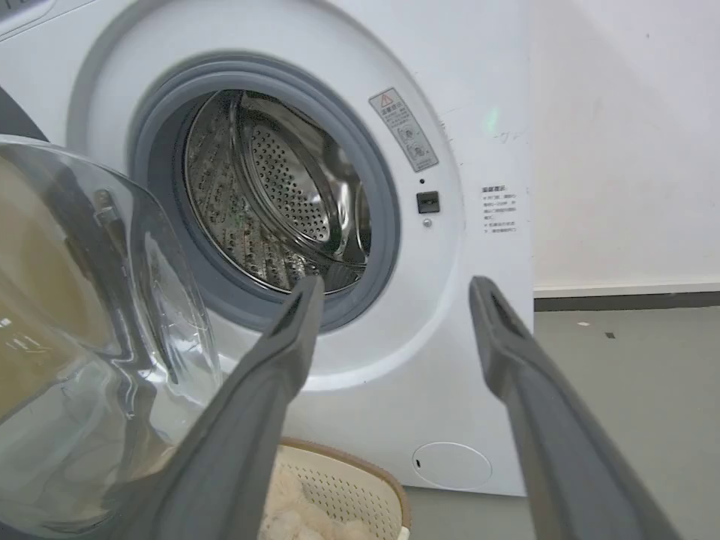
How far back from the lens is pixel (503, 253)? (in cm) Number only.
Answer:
35.1
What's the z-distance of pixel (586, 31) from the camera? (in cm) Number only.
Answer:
63.1
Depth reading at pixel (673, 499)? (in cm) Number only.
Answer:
47.7
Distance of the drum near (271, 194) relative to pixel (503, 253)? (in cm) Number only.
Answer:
58.3
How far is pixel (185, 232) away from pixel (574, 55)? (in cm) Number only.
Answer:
74.8
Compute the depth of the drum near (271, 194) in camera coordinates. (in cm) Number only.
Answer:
80.8
